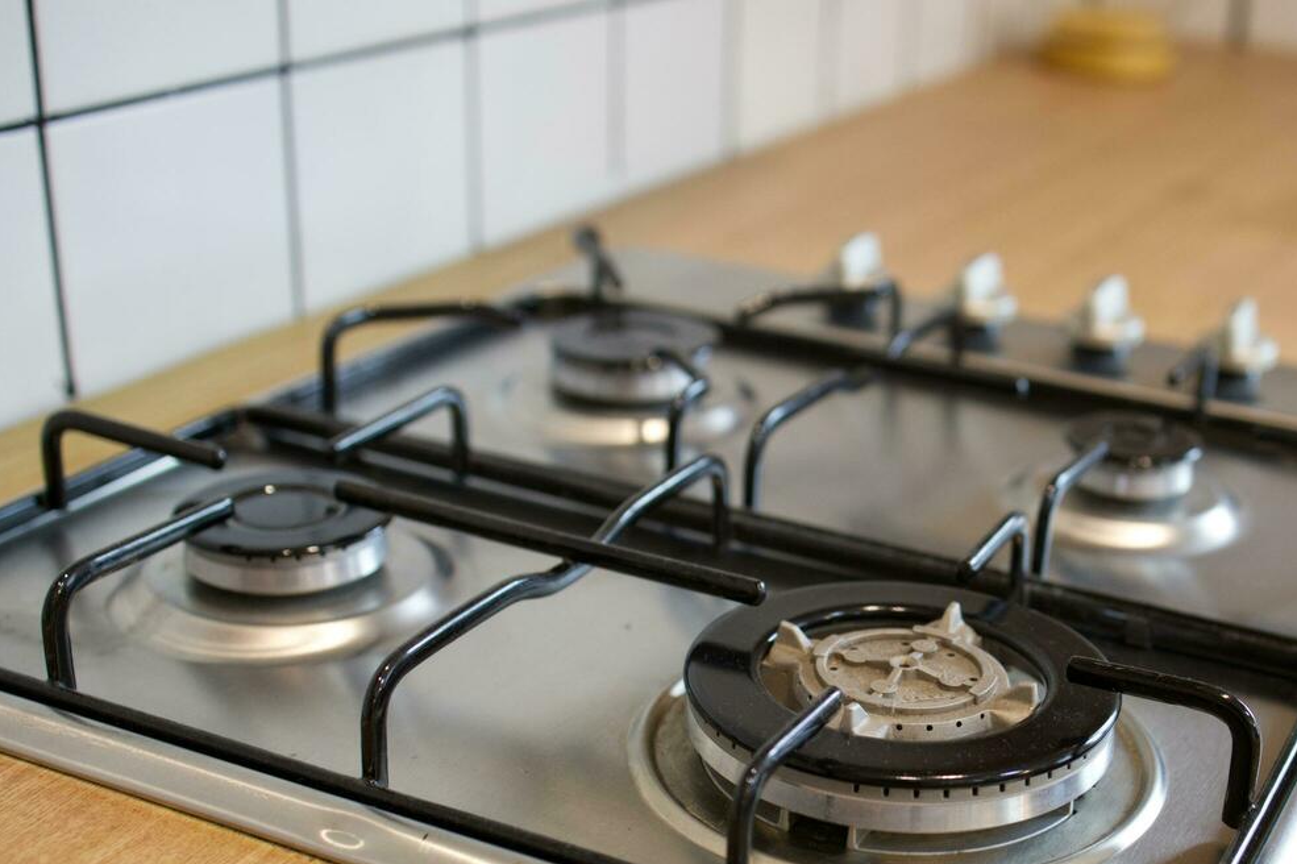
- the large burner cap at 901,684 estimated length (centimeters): 13.7
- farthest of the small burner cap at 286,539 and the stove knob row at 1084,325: stove knob row
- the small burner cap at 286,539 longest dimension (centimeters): 6.8
